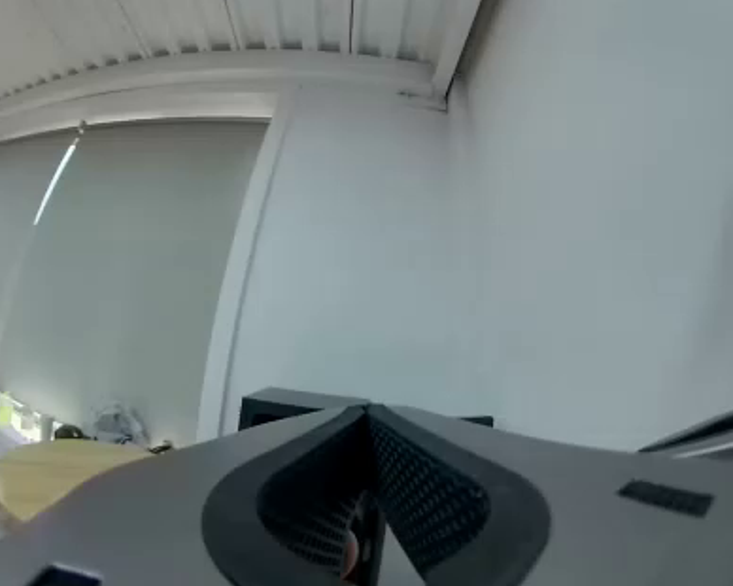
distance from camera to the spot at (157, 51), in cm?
Around 129.3 cm.
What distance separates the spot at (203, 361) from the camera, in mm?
Somewhere near 1229 mm.
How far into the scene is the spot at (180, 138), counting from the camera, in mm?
It's 1504 mm away.
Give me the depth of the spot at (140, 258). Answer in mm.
1308 mm.
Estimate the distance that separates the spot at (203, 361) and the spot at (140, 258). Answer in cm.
Looks like 69.2 cm.
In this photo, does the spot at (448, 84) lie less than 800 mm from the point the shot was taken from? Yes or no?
No.
